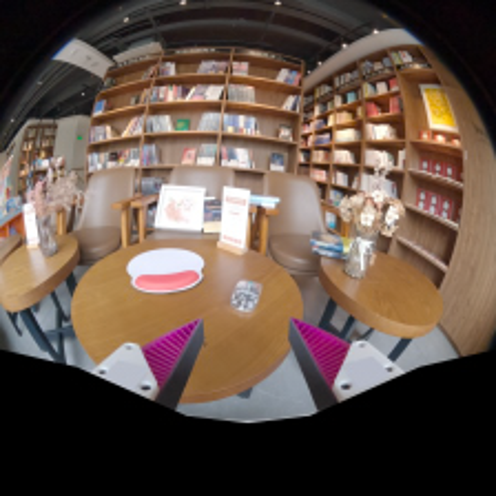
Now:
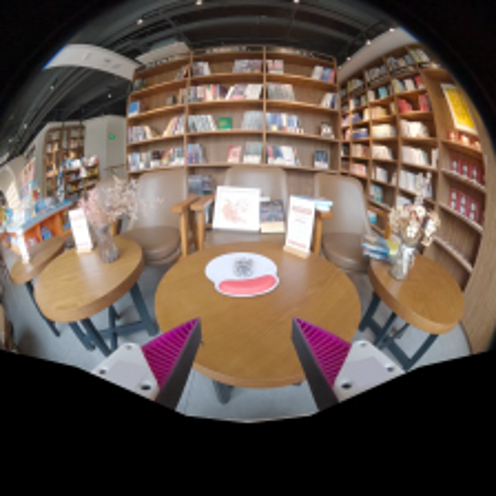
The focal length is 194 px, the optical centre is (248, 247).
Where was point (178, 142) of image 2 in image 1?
[135, 143]
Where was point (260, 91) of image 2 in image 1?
[220, 93]
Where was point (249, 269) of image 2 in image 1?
[172, 264]
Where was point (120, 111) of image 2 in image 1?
[88, 111]
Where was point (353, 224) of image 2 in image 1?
[306, 225]
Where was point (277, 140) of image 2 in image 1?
[233, 142]
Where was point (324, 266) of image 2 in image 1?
[262, 263]
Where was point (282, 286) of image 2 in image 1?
[206, 283]
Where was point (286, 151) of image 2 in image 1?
[241, 153]
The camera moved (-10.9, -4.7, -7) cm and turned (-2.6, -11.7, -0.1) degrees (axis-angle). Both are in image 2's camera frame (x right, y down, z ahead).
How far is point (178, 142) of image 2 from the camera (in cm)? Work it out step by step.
In image 1: (135, 143)
Lens distortion: too large to triangulate
Estimated depth: about 211.1 cm
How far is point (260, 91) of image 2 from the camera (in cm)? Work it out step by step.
In image 1: (220, 93)
Lens distortion: too large to triangulate
Estimated depth: about 161.8 cm
